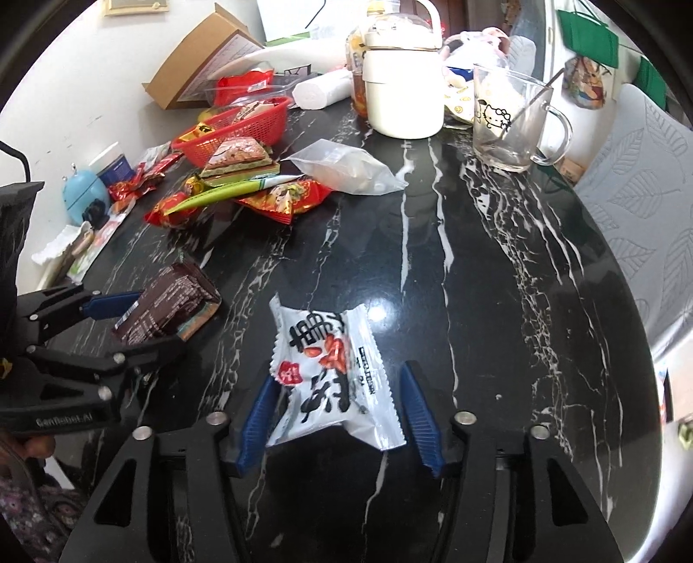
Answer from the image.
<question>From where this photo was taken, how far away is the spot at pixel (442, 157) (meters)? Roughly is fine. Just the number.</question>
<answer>0.25</answer>
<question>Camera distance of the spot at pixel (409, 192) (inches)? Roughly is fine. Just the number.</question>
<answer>8</answer>
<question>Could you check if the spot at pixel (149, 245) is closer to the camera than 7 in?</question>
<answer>No.</answer>
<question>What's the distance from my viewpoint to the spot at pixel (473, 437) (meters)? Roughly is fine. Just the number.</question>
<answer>0.06</answer>
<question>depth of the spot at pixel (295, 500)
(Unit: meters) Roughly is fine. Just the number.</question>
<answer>0.10</answer>
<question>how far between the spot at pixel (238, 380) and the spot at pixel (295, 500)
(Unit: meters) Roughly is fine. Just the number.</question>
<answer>0.07</answer>
